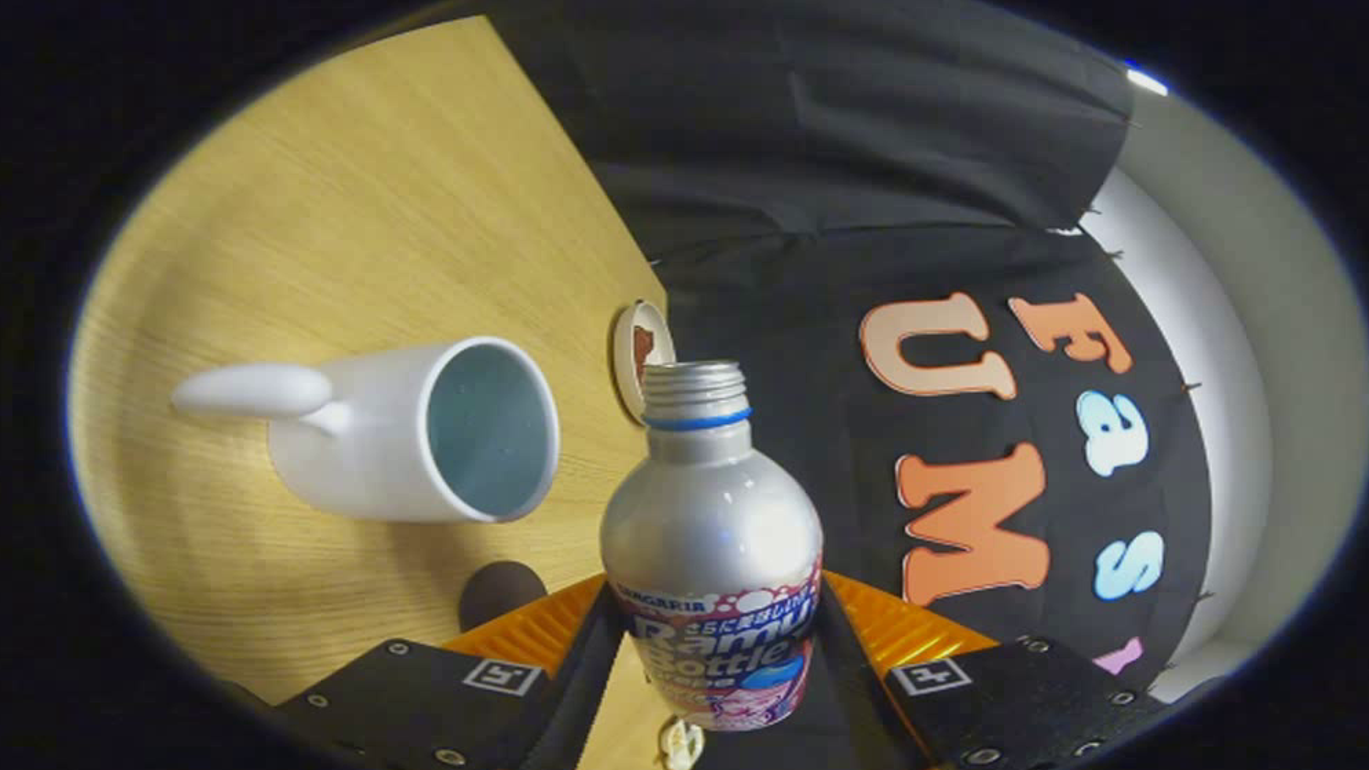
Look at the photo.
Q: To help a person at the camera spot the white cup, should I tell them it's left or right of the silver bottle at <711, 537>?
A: Left.
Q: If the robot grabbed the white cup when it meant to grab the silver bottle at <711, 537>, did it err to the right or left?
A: Left.
